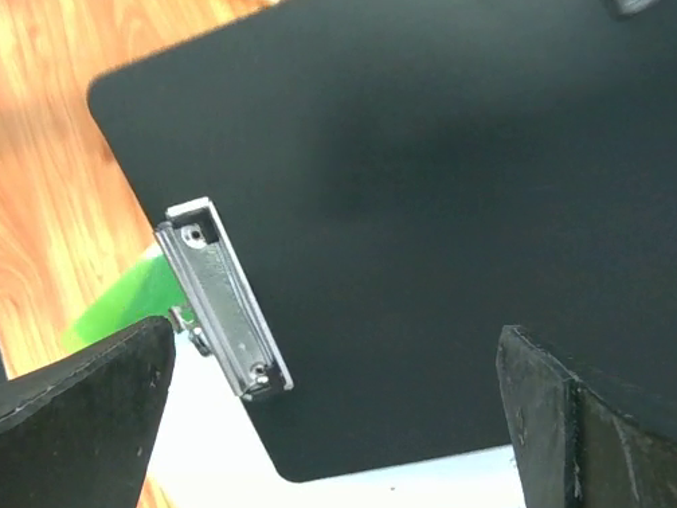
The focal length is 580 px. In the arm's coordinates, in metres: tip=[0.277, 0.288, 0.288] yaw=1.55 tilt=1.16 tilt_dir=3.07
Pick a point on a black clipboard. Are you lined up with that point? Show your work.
Black clipboard: at (485, 153)
Going straight down, the gripper lands at: (316, 375)
Gap right in the image ≈ 0.060 m
Gap up in the image ≈ 0.076 m
Image right, in the arm's axes = (cos(yaw), sin(yaw)) = (cos(1.55), sin(1.55)) = (0.021, 1.000)
Image up, in the arm's axes = (-sin(yaw), cos(yaw)) = (-1.000, 0.021)
Move = gap right * image right + gap up * image up = 0.060 * (0.021, 1.000) + 0.076 * (-1.000, 0.021) = (-0.075, 0.062) m
Target = tip + move = (0.277, 0.288) + (-0.075, 0.062) = (0.202, 0.350) m
Length of the move = sqrt((-0.075)^2 + 0.062^2) = 0.097 m
Lined up (within 0.02 m)? 0.097 >= 0.02, so no
